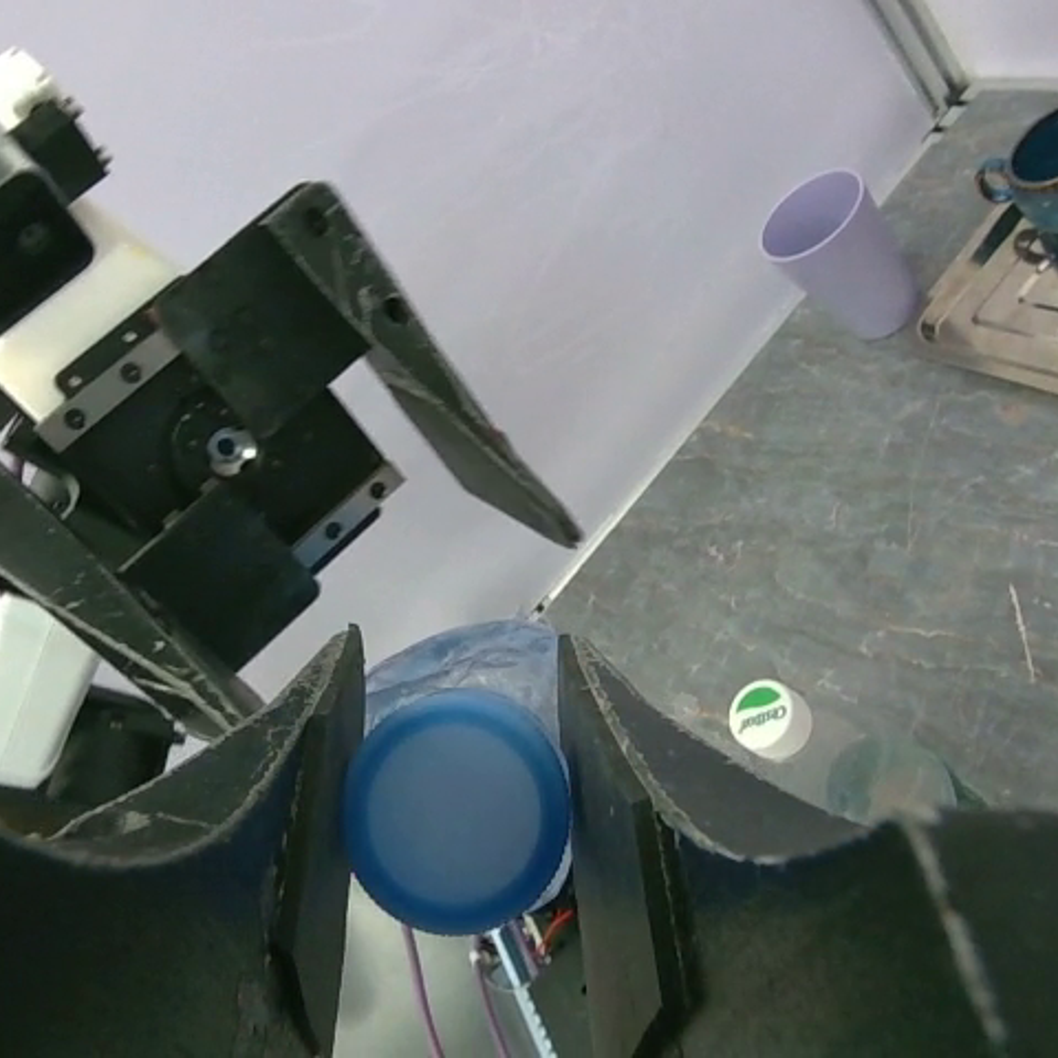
1. Should a rope on the lilac cup be pulled leftwards to centre it in the frame?
yes
2. Which side of centre, right or left, is the only one the part of the metal tray located at x=997, y=314 is present in?
right
3. Suppose the image is cut down the middle and the two halves trade places. Would the lilac cup then sit in the left-hand half?
yes
